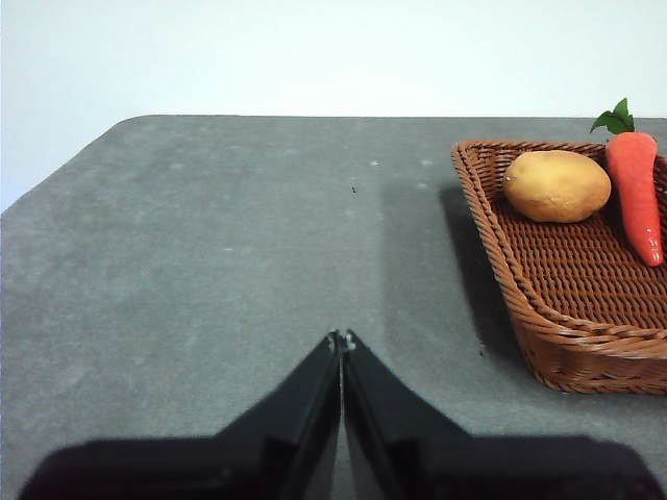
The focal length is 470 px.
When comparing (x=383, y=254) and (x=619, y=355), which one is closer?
(x=619, y=355)

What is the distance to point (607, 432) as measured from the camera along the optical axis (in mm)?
250

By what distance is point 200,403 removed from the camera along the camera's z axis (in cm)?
26.2

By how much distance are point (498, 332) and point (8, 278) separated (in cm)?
35.7

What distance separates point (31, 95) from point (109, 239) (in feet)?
1.468

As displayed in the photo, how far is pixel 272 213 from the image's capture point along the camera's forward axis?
1.488 ft

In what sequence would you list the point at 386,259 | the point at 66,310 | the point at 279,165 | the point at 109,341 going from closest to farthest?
the point at 109,341, the point at 66,310, the point at 386,259, the point at 279,165

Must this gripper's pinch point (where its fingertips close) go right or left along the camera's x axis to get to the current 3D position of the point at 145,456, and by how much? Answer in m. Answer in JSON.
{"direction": "left", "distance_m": 0.022}

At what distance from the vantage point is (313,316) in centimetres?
32.5

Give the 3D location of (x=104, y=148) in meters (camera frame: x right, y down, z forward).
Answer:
(-0.301, -0.130, 0.606)

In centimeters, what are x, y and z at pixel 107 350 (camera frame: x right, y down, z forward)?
(-14.4, 6.2, 29.4)

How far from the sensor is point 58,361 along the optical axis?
0.285 metres

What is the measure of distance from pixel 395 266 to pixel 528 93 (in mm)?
501

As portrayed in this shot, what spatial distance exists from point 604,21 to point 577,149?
0.372m

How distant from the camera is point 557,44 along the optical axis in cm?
69.8

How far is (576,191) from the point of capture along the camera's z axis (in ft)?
1.265

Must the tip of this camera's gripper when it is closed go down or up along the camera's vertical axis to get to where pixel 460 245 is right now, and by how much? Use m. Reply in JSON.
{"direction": "up", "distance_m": 0.032}

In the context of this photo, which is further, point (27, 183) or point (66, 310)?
point (27, 183)

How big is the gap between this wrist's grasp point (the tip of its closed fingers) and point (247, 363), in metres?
0.170

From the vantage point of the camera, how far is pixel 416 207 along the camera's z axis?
1.538 feet

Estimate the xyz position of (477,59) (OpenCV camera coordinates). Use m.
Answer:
(0.201, -0.282, 0.701)

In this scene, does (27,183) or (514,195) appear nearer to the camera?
(514,195)

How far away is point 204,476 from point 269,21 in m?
0.704

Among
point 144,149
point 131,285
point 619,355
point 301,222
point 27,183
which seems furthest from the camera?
point 27,183

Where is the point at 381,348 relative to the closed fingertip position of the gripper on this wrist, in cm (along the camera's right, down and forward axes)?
(2.6, 3.5, 16.8)

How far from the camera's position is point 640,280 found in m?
0.349

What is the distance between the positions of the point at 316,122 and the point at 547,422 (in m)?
0.550
